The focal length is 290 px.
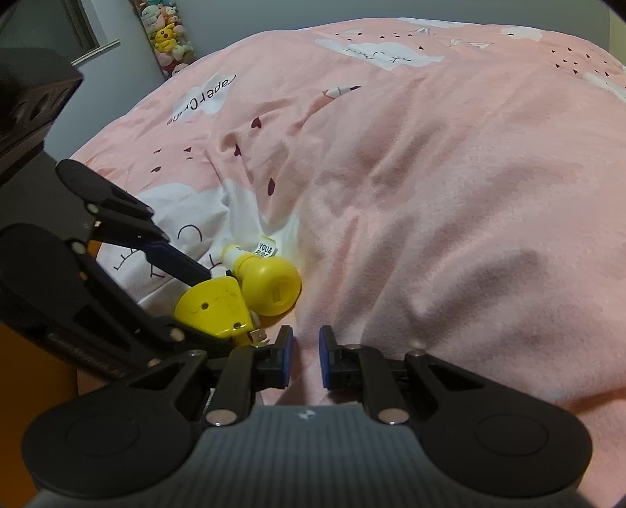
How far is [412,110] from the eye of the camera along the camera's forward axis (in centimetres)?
14.5

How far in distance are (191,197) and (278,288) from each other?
0.14 m

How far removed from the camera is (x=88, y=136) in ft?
3.78

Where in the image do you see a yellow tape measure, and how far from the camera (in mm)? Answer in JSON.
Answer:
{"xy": [214, 305], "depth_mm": 176}

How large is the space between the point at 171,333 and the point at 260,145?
0.18m

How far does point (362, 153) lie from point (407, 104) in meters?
0.04

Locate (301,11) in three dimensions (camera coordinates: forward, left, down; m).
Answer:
(1.286, 0.057, -1.522)

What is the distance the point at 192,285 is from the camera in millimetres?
192

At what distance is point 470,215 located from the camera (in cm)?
8.6

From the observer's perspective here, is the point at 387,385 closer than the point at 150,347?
Yes

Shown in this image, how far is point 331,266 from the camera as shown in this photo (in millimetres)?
152

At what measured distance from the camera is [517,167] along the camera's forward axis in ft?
0.27

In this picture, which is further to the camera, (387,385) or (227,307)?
(227,307)

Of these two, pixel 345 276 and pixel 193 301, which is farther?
pixel 193 301

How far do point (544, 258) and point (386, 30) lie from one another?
772 mm

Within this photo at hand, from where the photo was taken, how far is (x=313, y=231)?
177 millimetres

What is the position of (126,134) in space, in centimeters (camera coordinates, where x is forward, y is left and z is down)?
(48.4, 38.8, -26.9)

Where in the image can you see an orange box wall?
[35, 375]

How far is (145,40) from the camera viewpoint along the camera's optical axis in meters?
1.34
